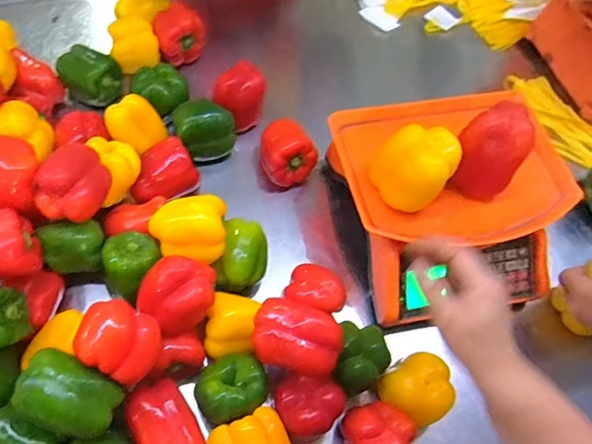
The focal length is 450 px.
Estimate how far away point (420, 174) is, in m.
0.49
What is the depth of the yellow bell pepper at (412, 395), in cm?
52.3
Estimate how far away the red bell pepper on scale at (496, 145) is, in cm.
52.8
